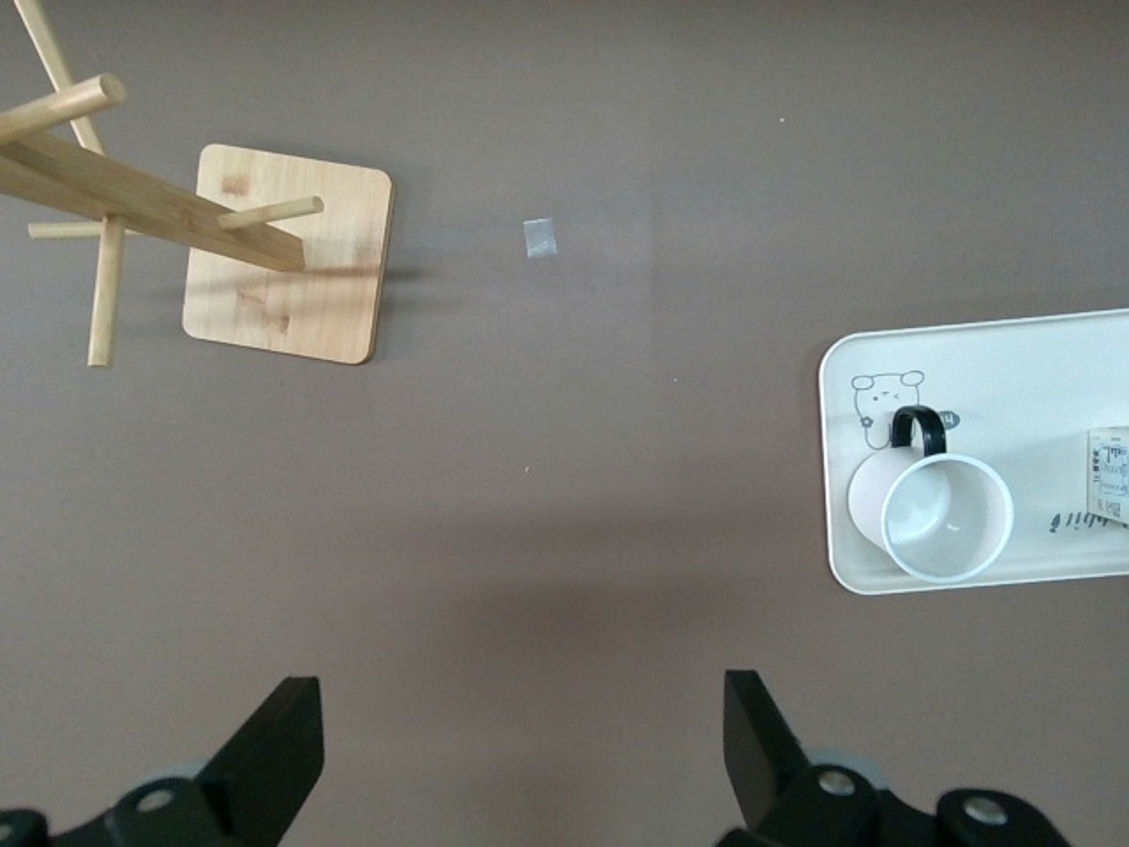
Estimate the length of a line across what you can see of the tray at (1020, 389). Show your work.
Actual size: about 21.9 cm
Opposite edges: (823, 465), (1086, 445)
Size in pixels = sqrt((1086 - 823)^2 + (465 - 445)^2) = 264 px
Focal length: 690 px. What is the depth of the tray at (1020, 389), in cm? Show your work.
Distance = focal length * actual size / size in pixels = 690 * 21.9 / 264 = 57.2 cm
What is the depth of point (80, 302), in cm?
58.1
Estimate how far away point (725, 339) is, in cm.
56.5
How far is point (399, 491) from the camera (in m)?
0.59
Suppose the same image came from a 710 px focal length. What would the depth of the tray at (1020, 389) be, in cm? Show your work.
Distance = focal length * actual size / size in pixels = 710 * 21.9 / 264 = 58.9 cm
